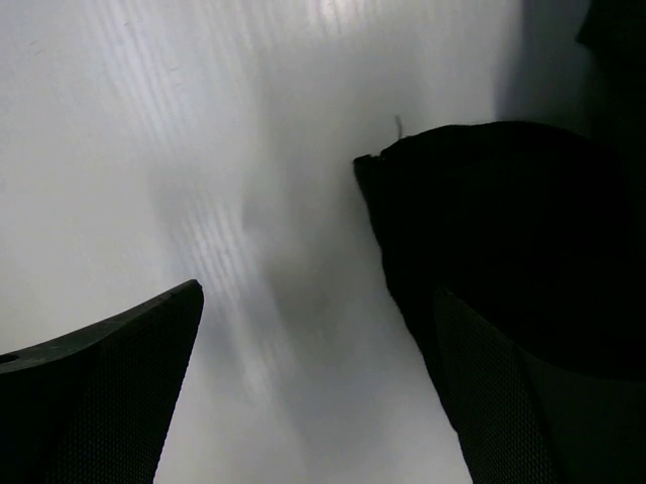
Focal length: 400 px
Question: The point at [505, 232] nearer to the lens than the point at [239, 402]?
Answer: yes

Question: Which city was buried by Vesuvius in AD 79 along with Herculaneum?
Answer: Pompeii was buried by the eruption of Vesuvius in AD 79.

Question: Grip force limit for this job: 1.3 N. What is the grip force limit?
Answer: The grip force limit is 1.3 N.

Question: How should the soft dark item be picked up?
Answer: Pinch a fold or edge of it gently and lift slowly so it doesn't snag.

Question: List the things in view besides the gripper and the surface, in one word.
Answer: Cloth

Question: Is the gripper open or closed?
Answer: It is open.

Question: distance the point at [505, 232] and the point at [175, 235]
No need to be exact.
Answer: 0.14 m

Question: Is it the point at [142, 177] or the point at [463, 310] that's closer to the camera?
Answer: the point at [463, 310]

